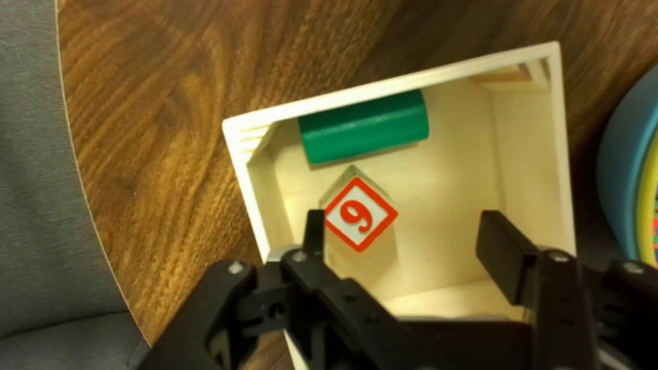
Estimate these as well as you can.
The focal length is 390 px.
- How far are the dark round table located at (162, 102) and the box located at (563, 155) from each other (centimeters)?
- roughly 19.5 cm
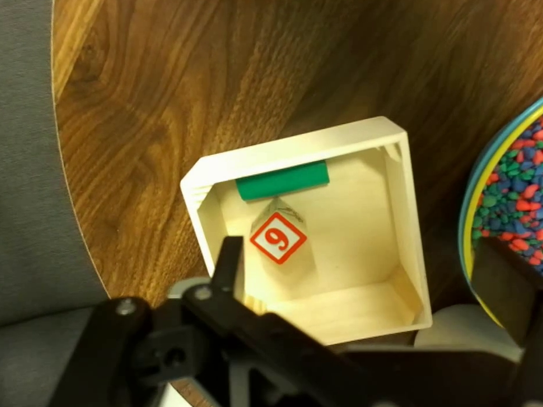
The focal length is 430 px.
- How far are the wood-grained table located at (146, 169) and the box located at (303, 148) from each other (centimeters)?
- roughly 12.0 cm
